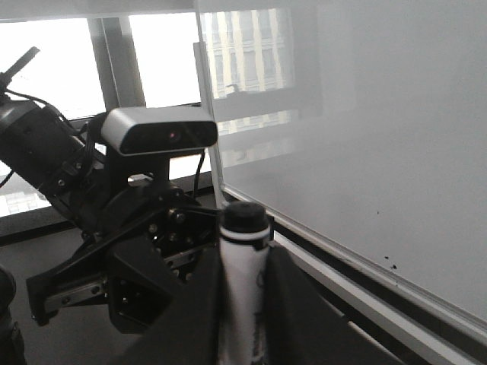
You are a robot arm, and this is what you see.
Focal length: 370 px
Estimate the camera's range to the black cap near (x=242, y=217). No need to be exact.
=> Approximately 4 in
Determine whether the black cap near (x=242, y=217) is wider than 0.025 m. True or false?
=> False
